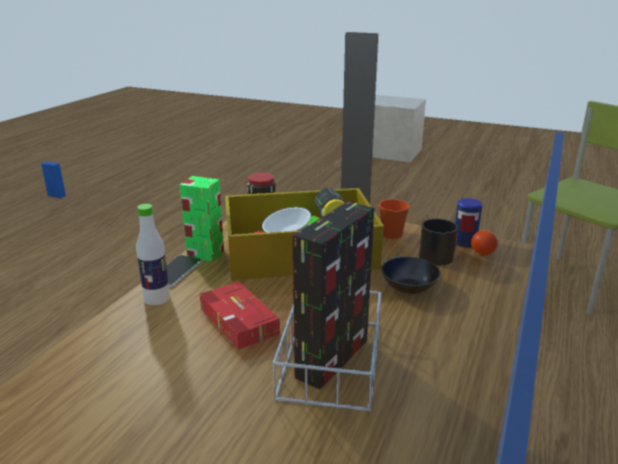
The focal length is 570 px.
In camera coordinates, the bottle at <152, 259> has a depth of 4.1 feet.
From the camera, the mug at <437, 243> is more distant than the box at <239, 314> by 0.8 feet.
Of the surface at <299, 212> and the surface at <578, 340>, nearest the camera position is the surface at <299, 212>.
Relative to the camera, the surface at <372, 218> sits at a depth of 3.4 feet.
Along the camera's viewing axis, the surface at <151, 246> is 4.1 feet out.
A straight line from the box at <239, 314> to the bottle at <152, 259> would be 0.8 feet long.
Looking through the camera, the surface at <314, 218> is about 5.0 feet away.
The surface at <193, 198> has a depth from the camera of 4.7 feet.
